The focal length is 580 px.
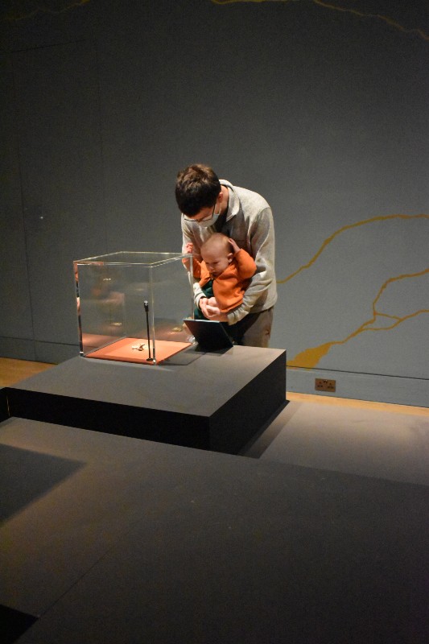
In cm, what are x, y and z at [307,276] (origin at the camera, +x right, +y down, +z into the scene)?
(53, -26, 330)

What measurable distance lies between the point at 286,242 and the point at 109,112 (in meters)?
1.40

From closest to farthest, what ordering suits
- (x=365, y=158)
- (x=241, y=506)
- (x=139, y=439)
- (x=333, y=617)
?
(x=333, y=617) < (x=241, y=506) < (x=139, y=439) < (x=365, y=158)

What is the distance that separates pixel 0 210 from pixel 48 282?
648mm

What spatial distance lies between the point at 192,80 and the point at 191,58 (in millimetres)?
121

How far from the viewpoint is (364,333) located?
3.24 meters

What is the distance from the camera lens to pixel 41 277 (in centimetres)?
412

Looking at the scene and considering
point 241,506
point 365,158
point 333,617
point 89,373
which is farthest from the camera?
point 365,158

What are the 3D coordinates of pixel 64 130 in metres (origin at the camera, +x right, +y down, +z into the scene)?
(-0.98, -1.25, 3.77)

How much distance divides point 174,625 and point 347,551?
12.9 inches

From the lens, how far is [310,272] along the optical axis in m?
3.29

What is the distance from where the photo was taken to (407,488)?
1177mm

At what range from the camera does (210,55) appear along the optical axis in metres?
3.25

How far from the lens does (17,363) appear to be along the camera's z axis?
4254 millimetres

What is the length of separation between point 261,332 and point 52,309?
2.29m

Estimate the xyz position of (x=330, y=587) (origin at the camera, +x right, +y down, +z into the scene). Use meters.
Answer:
(0.17, 0.40, 0.87)

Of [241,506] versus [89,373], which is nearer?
[241,506]

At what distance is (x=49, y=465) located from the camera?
132cm

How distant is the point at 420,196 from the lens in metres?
2.98

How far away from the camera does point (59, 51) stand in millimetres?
3662

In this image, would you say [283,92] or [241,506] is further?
[283,92]

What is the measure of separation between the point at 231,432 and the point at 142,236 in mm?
2326

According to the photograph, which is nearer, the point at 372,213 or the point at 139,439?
the point at 139,439
